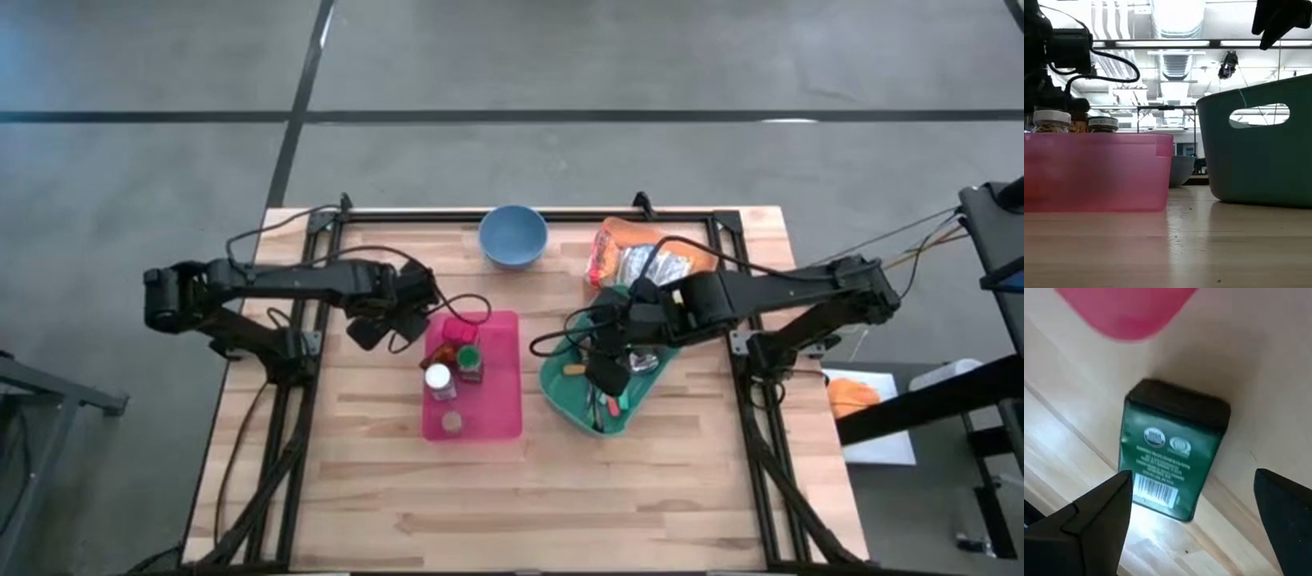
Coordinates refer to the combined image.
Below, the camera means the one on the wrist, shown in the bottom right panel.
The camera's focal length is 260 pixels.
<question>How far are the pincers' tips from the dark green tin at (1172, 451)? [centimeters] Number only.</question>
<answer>4.1</answer>
